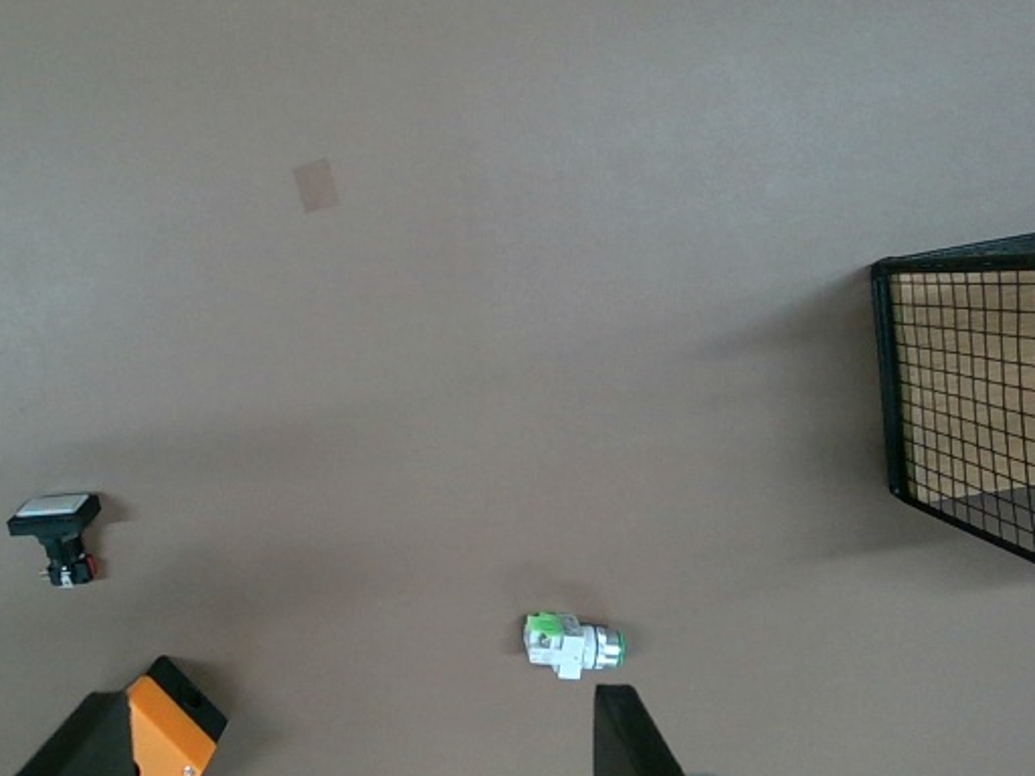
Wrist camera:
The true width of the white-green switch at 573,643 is 0.040 m.
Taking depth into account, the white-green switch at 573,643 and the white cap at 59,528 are 0.342 m apart.
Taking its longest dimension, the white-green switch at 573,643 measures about 0.067 m.
